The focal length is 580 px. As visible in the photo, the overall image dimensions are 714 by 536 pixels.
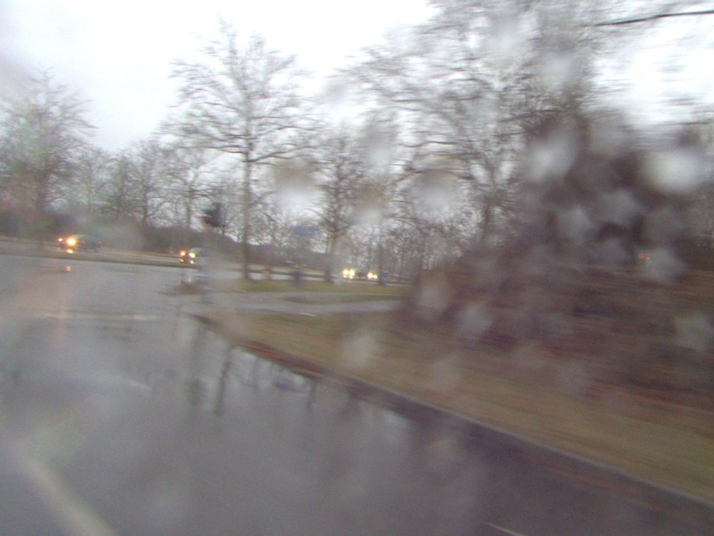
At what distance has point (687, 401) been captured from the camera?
22.6ft

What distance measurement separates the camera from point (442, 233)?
7228 cm

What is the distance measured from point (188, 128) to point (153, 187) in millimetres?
26204

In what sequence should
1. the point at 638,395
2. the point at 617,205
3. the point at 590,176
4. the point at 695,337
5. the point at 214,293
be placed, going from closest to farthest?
the point at 638,395
the point at 695,337
the point at 590,176
the point at 617,205
the point at 214,293

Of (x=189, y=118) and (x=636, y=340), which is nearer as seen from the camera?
(x=636, y=340)

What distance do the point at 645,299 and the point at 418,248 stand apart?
68987mm

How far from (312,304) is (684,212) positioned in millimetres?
13065

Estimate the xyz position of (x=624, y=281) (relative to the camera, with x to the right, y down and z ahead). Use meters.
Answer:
(5.10, 0.24, 10.61)

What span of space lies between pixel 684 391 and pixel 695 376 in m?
0.31

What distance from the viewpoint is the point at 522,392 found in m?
7.62

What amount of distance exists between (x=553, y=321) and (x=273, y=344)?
4866 mm

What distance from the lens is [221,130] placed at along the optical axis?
31.4m

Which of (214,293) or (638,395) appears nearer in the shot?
(638,395)

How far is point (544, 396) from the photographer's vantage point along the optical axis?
751cm

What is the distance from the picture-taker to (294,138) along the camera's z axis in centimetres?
3410

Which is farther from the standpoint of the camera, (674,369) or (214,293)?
(214,293)

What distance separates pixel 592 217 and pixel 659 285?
19.5ft

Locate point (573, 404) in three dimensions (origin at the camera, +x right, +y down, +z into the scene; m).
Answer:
(2.79, 1.69, 7.19)

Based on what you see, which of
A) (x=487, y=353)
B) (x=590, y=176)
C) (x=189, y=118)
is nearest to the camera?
(x=487, y=353)

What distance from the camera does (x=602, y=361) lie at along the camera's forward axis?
7.91 metres

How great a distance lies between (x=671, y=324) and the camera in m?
8.83

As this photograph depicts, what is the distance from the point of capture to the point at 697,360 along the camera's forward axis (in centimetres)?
733

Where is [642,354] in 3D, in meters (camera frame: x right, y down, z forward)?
(4.05, 1.18, 7.80)
